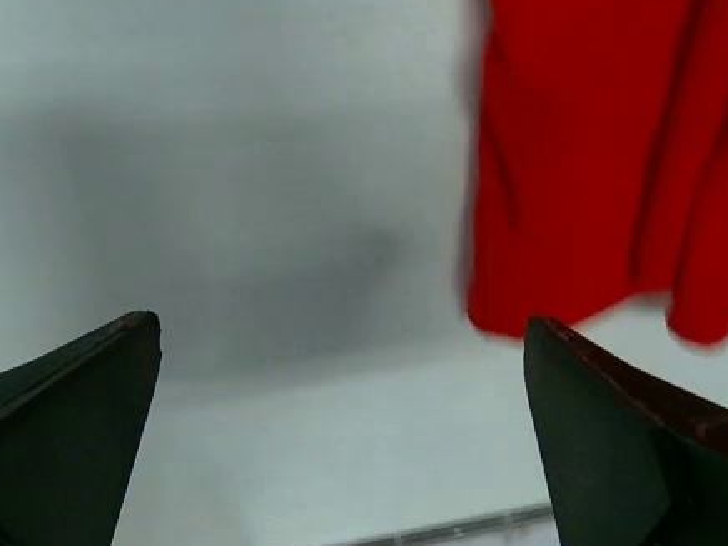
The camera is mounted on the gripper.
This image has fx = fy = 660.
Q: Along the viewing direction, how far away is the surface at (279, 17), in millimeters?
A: 162 mm
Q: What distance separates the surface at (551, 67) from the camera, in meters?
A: 0.176 m
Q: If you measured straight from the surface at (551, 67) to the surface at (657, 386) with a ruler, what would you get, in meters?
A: 0.106 m
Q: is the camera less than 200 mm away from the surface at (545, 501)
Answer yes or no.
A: no
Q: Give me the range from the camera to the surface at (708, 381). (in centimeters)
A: 28.4 cm
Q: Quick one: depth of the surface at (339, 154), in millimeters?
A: 188 mm
